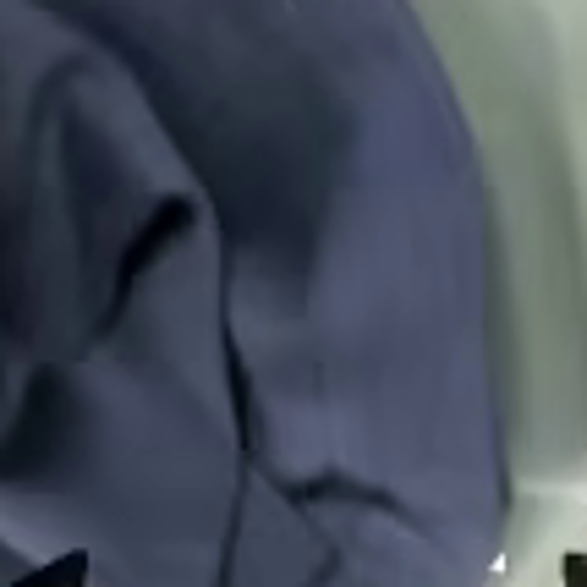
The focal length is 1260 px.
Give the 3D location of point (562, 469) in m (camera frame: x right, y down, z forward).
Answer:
(0.043, 0.028, 0.198)

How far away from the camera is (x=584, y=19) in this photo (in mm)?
165

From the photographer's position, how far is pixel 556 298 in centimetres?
18.5

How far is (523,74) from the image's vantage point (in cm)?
17.3

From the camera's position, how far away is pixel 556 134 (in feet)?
0.57

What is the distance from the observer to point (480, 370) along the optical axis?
199mm

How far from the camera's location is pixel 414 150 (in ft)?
0.62

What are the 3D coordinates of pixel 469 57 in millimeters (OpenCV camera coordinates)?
(25, -33, 177)

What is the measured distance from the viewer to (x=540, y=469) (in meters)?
0.20

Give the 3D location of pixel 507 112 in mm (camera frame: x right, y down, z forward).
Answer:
(30, -25, 177)

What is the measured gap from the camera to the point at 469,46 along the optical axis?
176 millimetres

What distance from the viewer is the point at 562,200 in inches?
7.00
